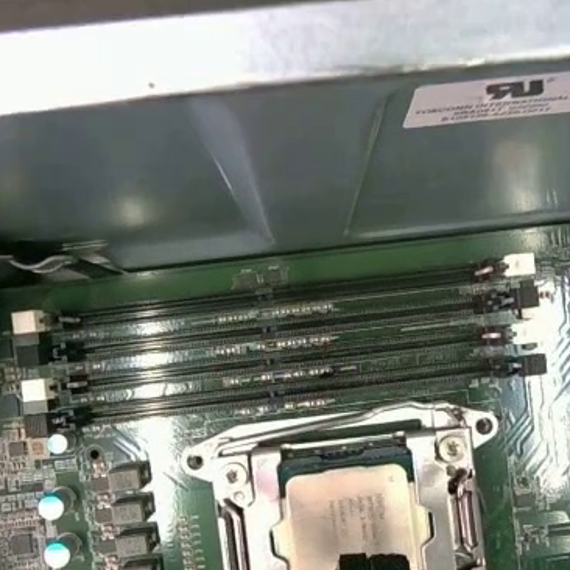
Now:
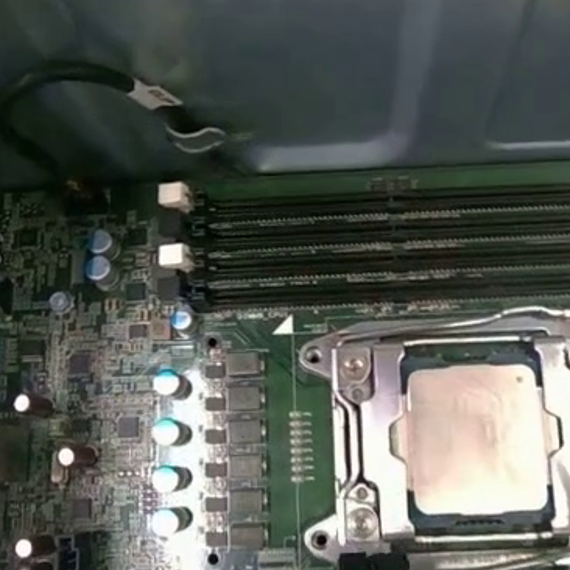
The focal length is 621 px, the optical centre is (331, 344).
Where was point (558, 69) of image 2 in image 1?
[408, 201]
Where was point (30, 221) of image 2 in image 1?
out of view
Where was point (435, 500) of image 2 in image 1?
out of view
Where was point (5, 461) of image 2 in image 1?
out of view
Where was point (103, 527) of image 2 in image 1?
out of view
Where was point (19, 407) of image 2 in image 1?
out of view
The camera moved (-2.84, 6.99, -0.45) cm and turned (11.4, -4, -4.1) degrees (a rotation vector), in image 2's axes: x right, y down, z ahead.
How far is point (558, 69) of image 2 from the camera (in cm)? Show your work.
Match in image 1: (408, 201)
Lens distortion: small
Corrected for the turn = (408, 201) rotated by (-11.4, 4, 4.1) degrees = (456, 333)
Disparity in y = 333 - 69 = 264 px
Pixels from centre = 333 - 344 = -11 px
Depth = (focal length * move down - pixels from centre * move ahead) / disparity = (621 * 6.99 - (-11) * (-0.45)) / 264 = (4340.79 - 4.95) / 264 = 4335.84 / 264 = 16.4 cm
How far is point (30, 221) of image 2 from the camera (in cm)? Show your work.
Match in image 1: out of view, so can't triangulate
Depth ~ 20.7 cm
